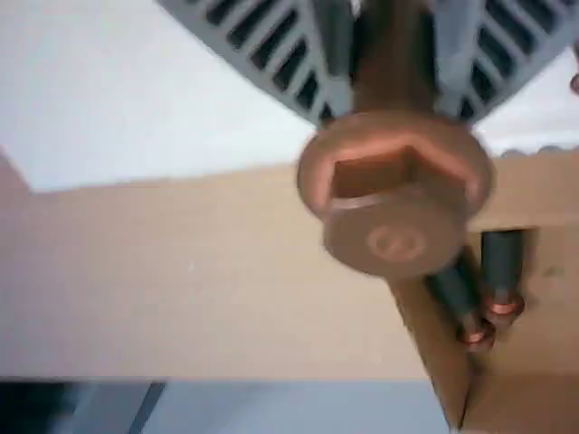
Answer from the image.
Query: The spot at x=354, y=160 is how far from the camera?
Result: 66 mm
